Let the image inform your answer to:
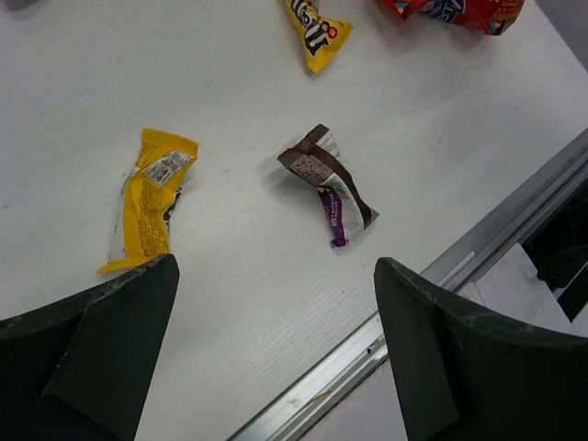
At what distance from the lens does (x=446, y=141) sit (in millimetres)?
447

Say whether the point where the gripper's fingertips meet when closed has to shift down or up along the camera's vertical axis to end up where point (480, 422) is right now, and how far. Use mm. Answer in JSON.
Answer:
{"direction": "down", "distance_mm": 23}

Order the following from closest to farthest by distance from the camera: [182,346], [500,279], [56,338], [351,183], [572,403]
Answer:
[572,403] → [56,338] → [182,346] → [351,183] → [500,279]

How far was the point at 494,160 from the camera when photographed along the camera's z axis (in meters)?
0.462

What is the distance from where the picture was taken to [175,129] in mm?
354

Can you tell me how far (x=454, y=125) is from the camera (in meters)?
0.457

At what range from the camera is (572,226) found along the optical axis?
0.462 meters

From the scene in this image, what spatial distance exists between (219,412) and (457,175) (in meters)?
0.371

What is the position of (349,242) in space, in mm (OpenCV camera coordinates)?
(63, 18, 363)

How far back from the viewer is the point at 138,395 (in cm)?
11.4

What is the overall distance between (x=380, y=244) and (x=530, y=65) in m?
0.389

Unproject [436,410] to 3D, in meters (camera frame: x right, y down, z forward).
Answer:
(0.037, 0.046, 0.088)

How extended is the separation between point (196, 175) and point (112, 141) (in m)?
0.082

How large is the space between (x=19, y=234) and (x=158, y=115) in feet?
0.526

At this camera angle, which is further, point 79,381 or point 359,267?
point 359,267

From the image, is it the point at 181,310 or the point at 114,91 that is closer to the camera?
the point at 181,310

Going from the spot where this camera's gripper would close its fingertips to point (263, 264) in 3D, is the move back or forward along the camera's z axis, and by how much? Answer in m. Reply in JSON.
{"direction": "forward", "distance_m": 0.198}

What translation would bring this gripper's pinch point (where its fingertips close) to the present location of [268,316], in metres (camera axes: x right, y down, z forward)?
(-0.012, 0.070, 0.188)

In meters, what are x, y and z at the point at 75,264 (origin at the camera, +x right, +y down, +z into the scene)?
(-0.178, 0.034, 0.302)

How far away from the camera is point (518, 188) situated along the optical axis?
0.462 meters

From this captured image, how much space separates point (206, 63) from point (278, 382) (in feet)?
1.073

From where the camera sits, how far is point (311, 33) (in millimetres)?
389

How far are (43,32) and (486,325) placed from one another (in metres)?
0.431

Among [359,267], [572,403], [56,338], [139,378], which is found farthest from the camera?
[359,267]

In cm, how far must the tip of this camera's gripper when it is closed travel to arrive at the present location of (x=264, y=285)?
19.8

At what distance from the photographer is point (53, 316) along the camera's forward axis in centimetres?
8.3

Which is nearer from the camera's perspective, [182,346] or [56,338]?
[56,338]
